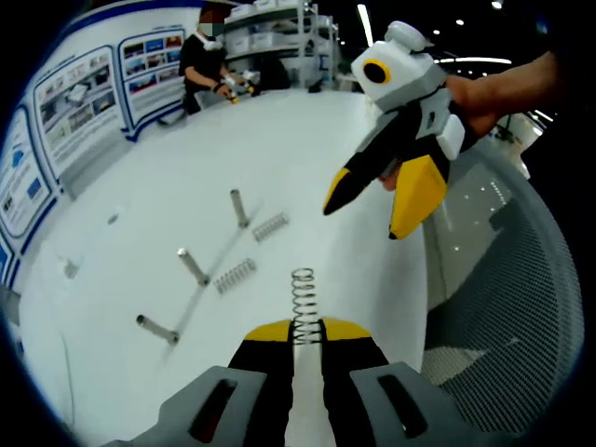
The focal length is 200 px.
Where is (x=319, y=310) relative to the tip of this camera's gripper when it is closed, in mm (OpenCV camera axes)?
(15, 23, 68)

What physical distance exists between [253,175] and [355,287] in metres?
0.273

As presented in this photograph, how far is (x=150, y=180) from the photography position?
1.291ft

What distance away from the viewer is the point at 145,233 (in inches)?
10.33

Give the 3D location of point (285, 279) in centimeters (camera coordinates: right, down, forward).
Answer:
(-1.7, 5.6, 20.9)

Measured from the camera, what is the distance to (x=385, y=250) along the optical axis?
23.1 centimetres

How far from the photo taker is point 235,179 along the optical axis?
13.94 inches

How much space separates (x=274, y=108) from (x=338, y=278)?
85.9cm

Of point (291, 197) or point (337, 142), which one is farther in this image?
point (337, 142)

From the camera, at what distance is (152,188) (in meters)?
0.362

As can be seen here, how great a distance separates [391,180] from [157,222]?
14.12 inches

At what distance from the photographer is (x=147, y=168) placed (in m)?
0.452

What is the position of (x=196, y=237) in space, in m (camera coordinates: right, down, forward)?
(-0.148, 0.014, 0.254)

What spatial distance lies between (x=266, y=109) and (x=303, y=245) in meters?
0.802

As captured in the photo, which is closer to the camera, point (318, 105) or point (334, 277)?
point (334, 277)

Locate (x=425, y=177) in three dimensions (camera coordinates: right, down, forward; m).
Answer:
(0.070, -0.028, 0.093)

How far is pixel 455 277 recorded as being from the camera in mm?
201

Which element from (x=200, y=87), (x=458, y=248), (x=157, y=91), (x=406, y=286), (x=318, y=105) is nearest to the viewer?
(x=406, y=286)

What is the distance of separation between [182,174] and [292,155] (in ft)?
0.849

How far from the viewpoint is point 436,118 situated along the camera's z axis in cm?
9.8

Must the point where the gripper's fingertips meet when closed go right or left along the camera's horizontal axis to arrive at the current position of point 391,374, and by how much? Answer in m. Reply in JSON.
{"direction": "right", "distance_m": 0.027}

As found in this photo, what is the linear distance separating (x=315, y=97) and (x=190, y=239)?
3.734 ft

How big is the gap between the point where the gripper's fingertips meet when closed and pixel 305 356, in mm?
68

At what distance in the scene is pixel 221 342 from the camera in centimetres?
15.9

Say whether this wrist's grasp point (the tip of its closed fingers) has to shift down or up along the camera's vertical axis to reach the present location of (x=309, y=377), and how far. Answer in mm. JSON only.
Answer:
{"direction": "down", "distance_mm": 73}

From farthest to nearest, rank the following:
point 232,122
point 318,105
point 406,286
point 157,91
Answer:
point 157,91, point 318,105, point 232,122, point 406,286

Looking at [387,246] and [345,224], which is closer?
[387,246]
